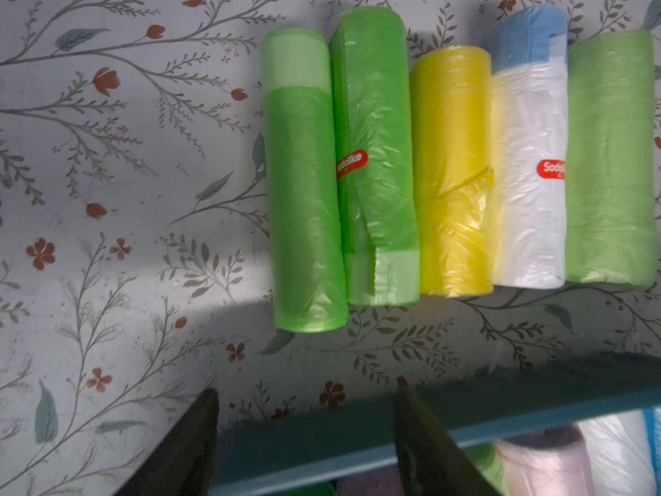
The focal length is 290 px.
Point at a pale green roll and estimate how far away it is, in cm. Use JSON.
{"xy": [611, 162], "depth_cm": 15.6}
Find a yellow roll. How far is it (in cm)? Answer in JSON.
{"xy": [452, 175], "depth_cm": 15.1}
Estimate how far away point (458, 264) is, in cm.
15.1
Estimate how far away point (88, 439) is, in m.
0.172
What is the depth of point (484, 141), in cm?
15.4
